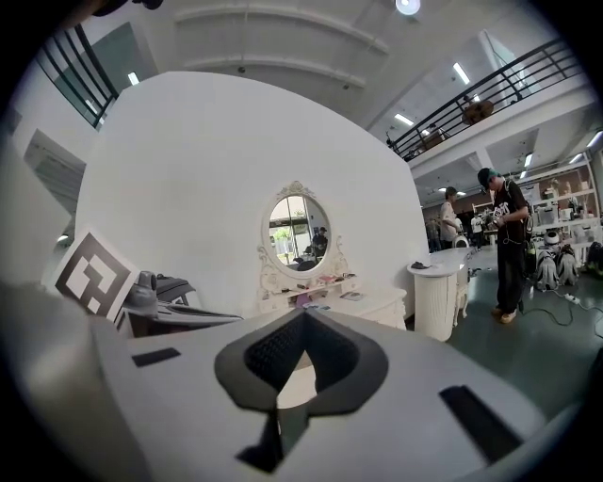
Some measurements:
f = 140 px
Query: Compared with the point at (x=369, y=187), is the point at (x=216, y=281) farther from the camera? Return JSON.
Result: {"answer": false}
Query: If I'm looking through this camera, how far away is the table seen at (x=369, y=304)? (Unit: centimeters) Return JSON.
Result: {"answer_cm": 70.1}
Query: What's the depth of the point at (x=309, y=228) in this frame? (Unit: centimeters) Return JSON.
Result: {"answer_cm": 105.7}
Query: For this image, determine the depth of the point at (x=252, y=238). (Unit: centimeters) Return JSON.
Result: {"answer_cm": 89.8}
Query: Say the depth of the point at (x=189, y=221). (Unit: centimeters) Return JSON.
Result: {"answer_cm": 76.2}
Query: What is the depth value of the point at (x=317, y=334)? (Unit: centimeters) Return JSON.
Result: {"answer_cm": 8.9}
Query: How far from the camera would you say the point at (x=171, y=229) is? (Unit: centimeters) Return JSON.
Result: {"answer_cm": 71.5}
Query: how far is it the point at (x=216, y=281) to the table seen at (x=369, y=304)
(Unit: centimeters) Return JSON.
Result: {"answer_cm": 92.4}
